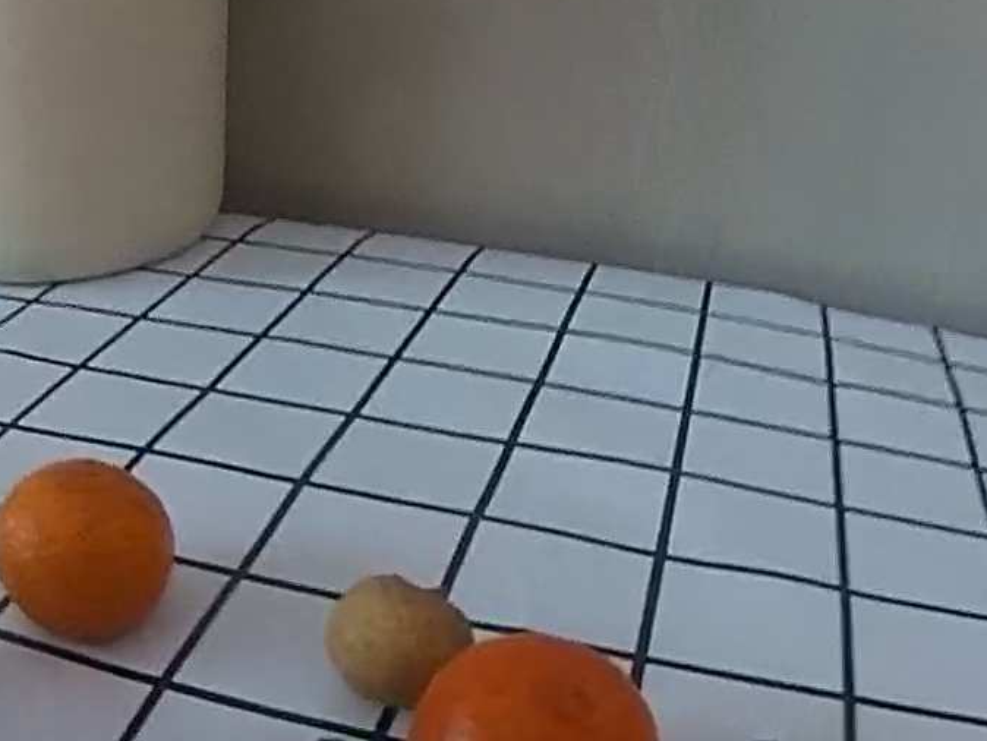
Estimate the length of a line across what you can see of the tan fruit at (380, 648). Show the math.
True size ≈ 2.6 cm
Opposite edges: (347, 685), (436, 588)
Size in pixels = √((436 - 347)² + (685 - 588)²) = 132 px
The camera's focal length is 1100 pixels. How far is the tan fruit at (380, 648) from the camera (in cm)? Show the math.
Distance from the camera = focal length · true size / size in pixels = 1100 · 2.6 / 132 = 21.7 cm
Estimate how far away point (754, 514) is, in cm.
29.4
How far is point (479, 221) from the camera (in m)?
0.45
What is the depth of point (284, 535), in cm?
26.2
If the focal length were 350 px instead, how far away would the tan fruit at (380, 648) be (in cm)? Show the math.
Distance from the camera = focal length · true size / size in pixels = 350 · 2.6 / 132 = 6.9 cm
